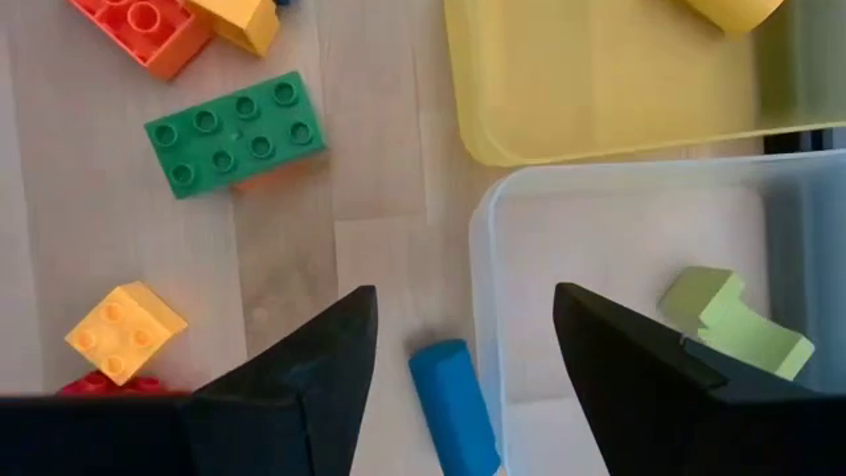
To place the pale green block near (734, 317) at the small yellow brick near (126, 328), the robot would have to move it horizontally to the left in the image.
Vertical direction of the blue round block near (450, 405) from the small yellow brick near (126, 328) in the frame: down
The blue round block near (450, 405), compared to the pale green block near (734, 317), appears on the left side in the image.
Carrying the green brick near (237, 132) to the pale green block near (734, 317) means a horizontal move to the right in the frame.
